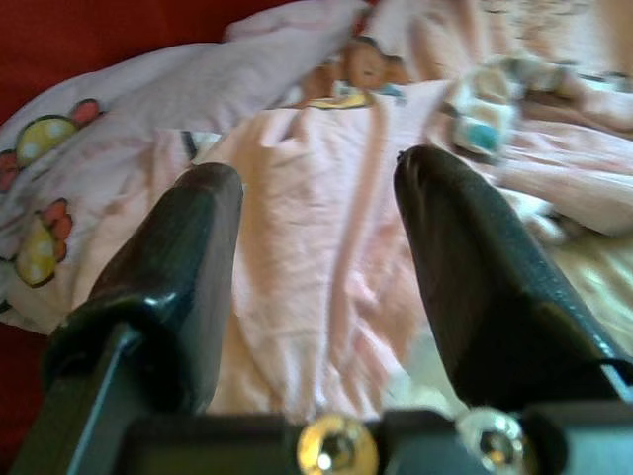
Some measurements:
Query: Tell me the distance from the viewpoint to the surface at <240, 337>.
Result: Approx. 0.249 m
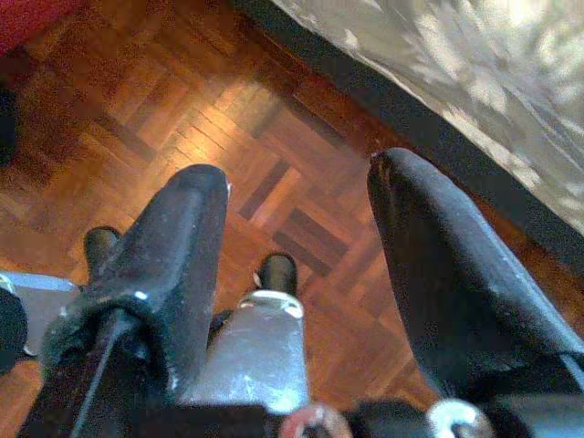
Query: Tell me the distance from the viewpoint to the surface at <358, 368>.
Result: Approx. 0.694 m
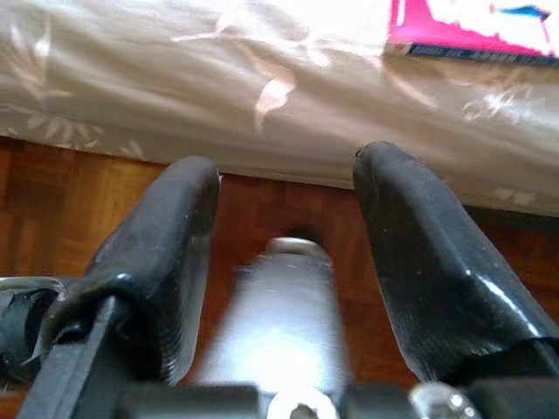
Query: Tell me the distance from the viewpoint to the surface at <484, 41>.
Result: Approx. 0.276 m
